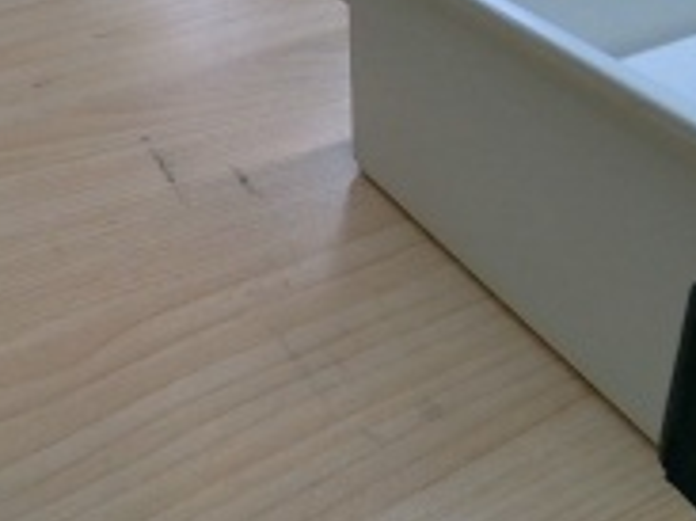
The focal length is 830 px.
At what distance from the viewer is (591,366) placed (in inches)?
8.17

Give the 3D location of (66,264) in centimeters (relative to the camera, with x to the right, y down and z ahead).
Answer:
(-8.2, 0.1, 23.1)

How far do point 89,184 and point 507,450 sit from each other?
0.494ft

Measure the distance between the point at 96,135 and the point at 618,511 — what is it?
19.7cm

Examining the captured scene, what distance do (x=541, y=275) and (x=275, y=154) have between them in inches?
4.14

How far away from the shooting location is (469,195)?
0.729 feet

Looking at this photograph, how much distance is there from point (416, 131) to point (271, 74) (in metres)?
0.104

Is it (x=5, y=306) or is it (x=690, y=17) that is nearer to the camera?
(x=5, y=306)

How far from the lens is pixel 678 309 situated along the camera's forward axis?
0.573 feet

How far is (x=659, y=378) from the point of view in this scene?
18.9 centimetres

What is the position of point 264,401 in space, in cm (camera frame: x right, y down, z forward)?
(-2.1, 3.4, 20.0)

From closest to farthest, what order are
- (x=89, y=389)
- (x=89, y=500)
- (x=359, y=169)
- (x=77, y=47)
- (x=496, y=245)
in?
(x=89, y=500) < (x=89, y=389) < (x=496, y=245) < (x=359, y=169) < (x=77, y=47)

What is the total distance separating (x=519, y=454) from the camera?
0.196 metres

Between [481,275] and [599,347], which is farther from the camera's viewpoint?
[481,275]

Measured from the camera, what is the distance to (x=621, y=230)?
0.179 m

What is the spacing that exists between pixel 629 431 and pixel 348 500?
0.068m

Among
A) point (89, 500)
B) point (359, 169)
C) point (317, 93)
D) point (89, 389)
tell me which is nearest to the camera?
point (89, 500)

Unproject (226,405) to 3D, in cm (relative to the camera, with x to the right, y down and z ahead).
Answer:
(-3.0, 3.5, 19.9)

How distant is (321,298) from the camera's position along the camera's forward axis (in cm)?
22.8

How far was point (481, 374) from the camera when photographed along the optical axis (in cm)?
21.3

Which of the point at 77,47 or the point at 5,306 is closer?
the point at 5,306

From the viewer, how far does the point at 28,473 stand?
17.9 centimetres

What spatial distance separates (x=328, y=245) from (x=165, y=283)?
0.161ft
